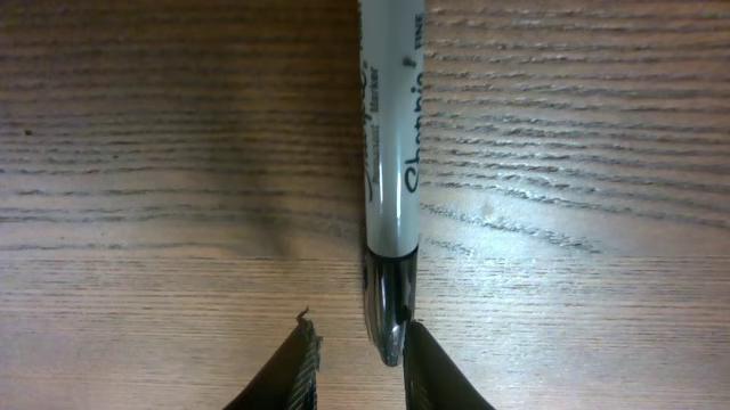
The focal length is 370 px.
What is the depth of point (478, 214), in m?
0.095
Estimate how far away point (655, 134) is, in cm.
8.1
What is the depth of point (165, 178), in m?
0.092
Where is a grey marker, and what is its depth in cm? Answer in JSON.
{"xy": [391, 17], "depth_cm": 6.2}
